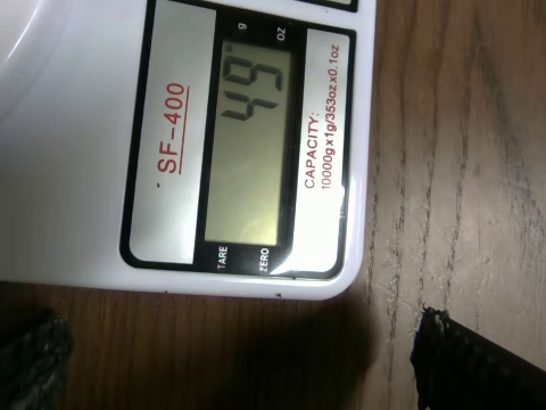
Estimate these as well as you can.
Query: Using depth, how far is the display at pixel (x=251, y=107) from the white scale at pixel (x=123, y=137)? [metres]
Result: Estimated: 0.033 metres.
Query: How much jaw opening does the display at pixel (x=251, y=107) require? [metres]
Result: My estimate is 0.019 metres.
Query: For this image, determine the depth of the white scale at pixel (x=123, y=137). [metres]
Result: Depth: 0.090 metres.
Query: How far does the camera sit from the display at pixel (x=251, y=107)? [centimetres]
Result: About 9.7 centimetres from the camera.
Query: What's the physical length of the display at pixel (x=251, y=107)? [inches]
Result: That's around 2.1 inches.
